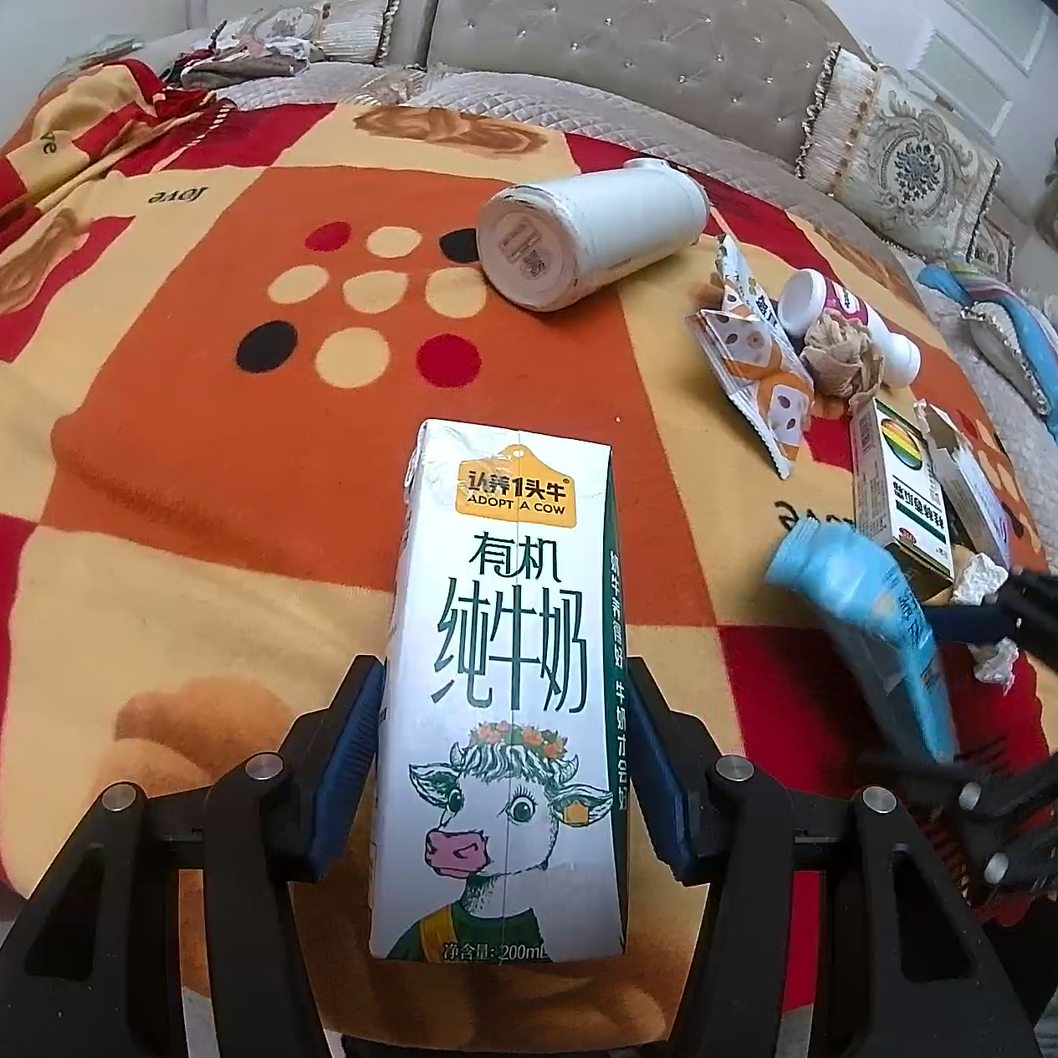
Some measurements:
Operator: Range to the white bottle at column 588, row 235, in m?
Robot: 0.191 m.
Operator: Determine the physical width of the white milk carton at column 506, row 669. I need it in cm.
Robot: 4.6 cm.
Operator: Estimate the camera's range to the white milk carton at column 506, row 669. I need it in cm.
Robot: 9.5 cm.
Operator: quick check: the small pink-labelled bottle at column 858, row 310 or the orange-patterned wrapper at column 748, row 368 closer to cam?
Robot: The orange-patterned wrapper.
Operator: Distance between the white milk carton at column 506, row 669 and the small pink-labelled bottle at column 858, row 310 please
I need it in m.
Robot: 0.319 m.
